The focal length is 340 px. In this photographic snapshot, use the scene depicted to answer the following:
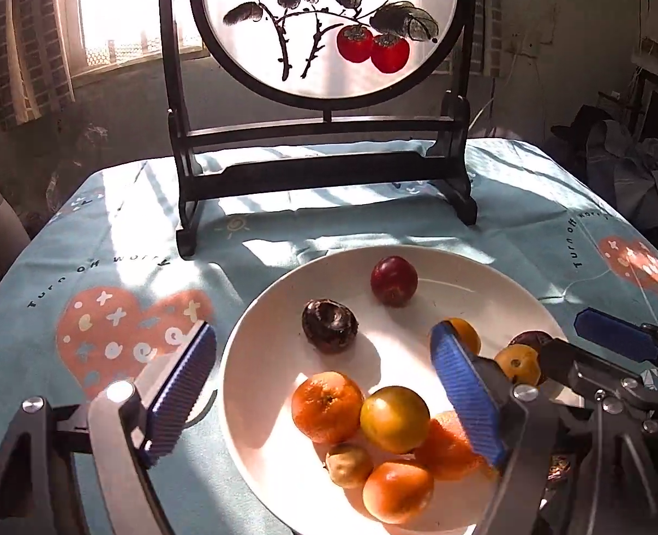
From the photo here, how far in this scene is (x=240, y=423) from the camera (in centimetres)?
18.7

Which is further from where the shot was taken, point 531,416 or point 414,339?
point 414,339

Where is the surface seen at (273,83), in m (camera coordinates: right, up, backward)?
(-0.062, 0.205, -0.333)

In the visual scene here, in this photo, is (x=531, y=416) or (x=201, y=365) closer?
(x=531, y=416)

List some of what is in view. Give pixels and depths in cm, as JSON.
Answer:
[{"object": "orange fruit", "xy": [450, 440], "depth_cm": 16.2}, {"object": "white plate", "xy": [268, 479], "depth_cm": 16.0}, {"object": "dark wrinkled fruit", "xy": [329, 326], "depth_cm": 24.4}]

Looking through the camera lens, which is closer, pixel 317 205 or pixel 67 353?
pixel 67 353

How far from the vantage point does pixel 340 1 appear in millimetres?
269

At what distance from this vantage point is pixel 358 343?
0.26m

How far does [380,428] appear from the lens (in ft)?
0.53

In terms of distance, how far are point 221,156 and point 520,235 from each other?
467mm

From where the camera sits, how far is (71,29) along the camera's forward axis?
23.83 inches

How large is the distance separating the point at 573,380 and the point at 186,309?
0.29 metres

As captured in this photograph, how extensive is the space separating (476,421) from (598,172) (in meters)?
1.13

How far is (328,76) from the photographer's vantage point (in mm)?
326

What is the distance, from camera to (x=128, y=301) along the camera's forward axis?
0.28 meters

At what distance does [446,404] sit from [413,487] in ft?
0.28

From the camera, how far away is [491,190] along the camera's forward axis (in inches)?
17.82

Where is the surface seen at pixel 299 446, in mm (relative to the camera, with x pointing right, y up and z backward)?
(-18, -116, -194)
